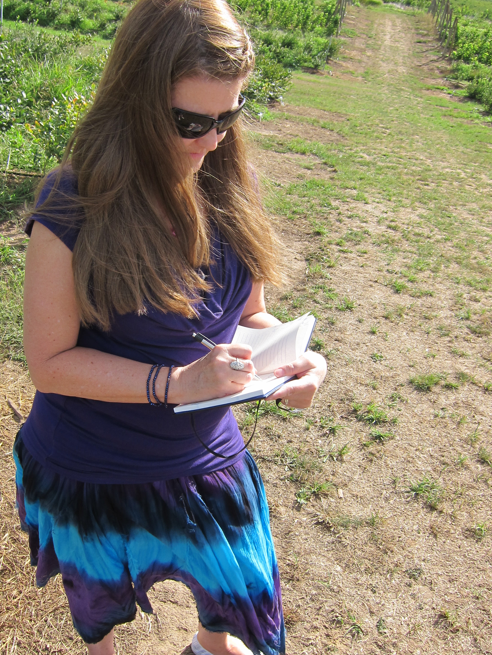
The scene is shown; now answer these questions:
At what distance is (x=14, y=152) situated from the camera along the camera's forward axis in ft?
17.3

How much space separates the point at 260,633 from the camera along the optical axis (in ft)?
4.92

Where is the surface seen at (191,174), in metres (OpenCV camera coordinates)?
(-0.13, -0.36, 1.29)

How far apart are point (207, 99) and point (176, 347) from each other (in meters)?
0.56

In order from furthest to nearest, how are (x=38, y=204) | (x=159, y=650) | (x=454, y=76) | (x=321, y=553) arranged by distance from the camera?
(x=454, y=76) > (x=321, y=553) > (x=159, y=650) > (x=38, y=204)

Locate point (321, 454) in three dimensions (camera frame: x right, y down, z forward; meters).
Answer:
(0.41, 0.69, 3.01)

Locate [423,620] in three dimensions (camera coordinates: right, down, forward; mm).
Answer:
(721, 1199, 2275)

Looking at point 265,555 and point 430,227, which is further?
point 430,227

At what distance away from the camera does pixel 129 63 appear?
1.13 meters

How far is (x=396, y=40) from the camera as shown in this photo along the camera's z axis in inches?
1084

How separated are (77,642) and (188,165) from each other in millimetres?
1670

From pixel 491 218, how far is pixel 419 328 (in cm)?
337

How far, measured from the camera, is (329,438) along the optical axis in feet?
10.3

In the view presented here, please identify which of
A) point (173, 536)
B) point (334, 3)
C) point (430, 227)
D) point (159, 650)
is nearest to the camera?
point (173, 536)

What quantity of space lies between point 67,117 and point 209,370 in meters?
4.39

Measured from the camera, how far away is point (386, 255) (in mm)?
5510

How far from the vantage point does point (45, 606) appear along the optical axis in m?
2.00

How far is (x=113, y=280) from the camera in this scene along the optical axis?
1.16 meters

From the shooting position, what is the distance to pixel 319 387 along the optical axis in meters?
3.65

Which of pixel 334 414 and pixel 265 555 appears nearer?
pixel 265 555

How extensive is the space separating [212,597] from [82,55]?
34.0ft

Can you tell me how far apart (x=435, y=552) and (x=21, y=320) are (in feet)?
8.69

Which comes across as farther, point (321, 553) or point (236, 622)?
point (321, 553)
